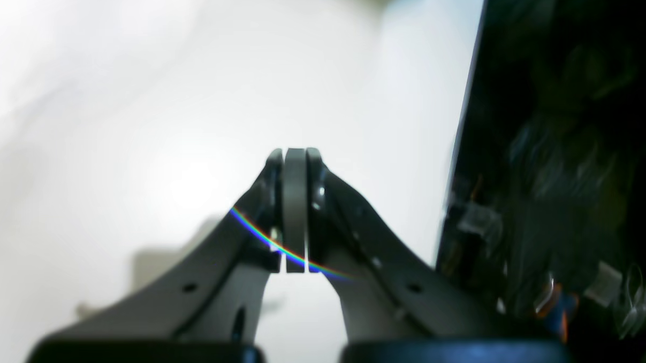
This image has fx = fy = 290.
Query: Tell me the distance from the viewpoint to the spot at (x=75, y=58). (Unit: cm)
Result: approx. 27.4 centimetres
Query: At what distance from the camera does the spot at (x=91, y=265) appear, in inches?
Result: approx. 10.2 inches
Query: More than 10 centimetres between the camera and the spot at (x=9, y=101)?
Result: yes
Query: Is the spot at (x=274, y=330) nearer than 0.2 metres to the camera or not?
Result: no
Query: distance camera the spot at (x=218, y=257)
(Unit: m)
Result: approx. 0.067 metres
